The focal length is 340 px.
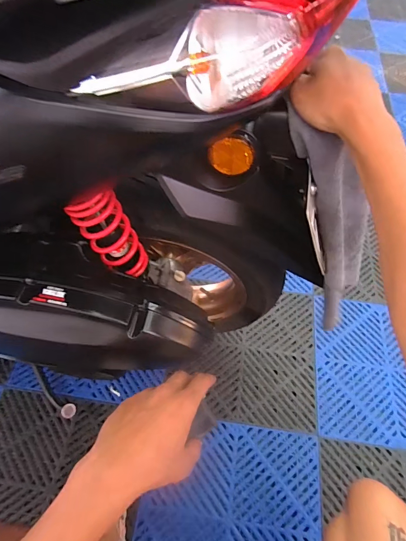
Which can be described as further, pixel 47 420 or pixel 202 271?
pixel 202 271

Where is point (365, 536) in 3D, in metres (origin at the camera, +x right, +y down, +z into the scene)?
(0.245, 0.400, 0.515)

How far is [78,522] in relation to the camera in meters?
0.257

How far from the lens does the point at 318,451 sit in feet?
2.662

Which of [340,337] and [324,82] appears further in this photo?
[340,337]

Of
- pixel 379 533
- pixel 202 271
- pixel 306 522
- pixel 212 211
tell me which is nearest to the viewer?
pixel 212 211

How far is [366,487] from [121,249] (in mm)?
550

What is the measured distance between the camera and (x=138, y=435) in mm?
298

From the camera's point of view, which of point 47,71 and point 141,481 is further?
point 141,481

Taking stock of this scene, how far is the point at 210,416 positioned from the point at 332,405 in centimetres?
62.2

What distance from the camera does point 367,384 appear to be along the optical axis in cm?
89.8

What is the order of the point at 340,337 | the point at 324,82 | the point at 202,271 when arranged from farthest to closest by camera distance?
the point at 202,271 > the point at 340,337 > the point at 324,82

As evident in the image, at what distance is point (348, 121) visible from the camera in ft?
1.084

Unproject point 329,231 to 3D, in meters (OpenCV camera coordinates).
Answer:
(0.162, -0.049, 0.437)

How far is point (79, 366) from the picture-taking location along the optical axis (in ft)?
2.186

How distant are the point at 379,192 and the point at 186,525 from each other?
0.764 m

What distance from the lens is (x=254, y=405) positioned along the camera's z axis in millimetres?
869

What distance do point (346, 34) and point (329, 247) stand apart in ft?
6.811

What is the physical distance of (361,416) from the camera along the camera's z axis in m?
0.860

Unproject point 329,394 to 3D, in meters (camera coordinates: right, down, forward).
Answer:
(0.329, 0.322, 0.892)

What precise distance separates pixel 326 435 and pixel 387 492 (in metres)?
0.290

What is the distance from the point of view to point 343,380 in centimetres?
91.0

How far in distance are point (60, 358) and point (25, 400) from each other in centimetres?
30.9
